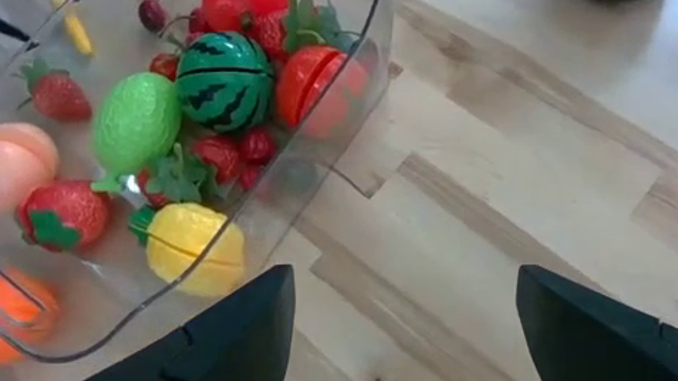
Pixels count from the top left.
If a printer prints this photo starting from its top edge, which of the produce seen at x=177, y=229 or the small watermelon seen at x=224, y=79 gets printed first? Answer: the small watermelon
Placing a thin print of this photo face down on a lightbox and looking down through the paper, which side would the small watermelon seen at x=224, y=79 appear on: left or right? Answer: right
